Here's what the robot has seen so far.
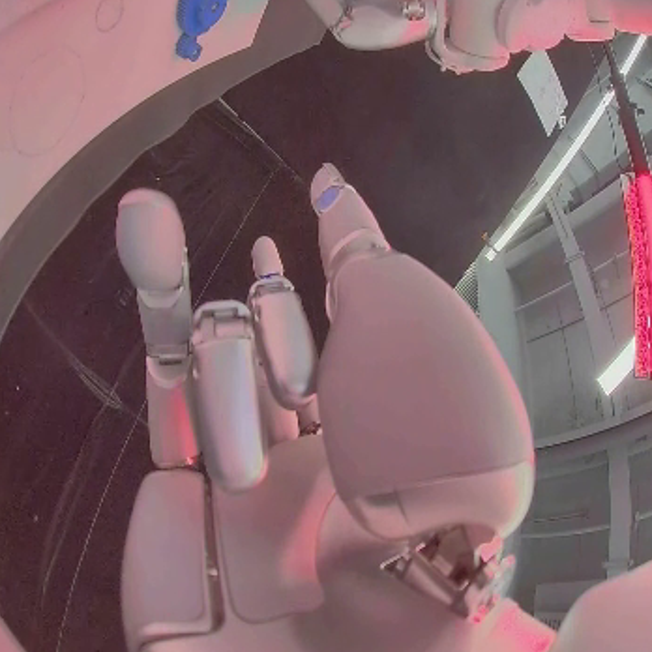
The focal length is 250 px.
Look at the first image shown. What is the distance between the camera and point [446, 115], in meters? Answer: 0.790m.
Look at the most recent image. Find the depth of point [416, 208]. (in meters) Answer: Somewhere near 1.002m.
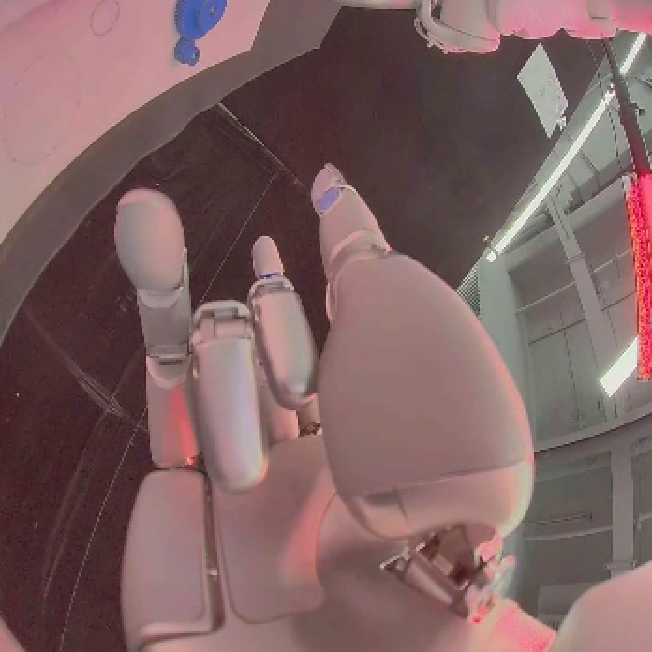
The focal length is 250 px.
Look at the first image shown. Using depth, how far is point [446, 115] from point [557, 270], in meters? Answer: Looks like 2.607m.
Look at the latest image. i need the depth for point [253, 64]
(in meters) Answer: Roughly 0.328m from the viewpoint.
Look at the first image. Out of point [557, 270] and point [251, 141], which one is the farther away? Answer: The farther one is point [557, 270].
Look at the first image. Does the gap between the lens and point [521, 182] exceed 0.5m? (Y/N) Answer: Y
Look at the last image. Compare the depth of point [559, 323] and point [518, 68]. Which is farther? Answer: Point [559, 323] is further away.
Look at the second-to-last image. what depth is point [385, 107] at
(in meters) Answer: 0.802m, roughly.
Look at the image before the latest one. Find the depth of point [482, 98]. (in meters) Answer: Roughly 0.732m.
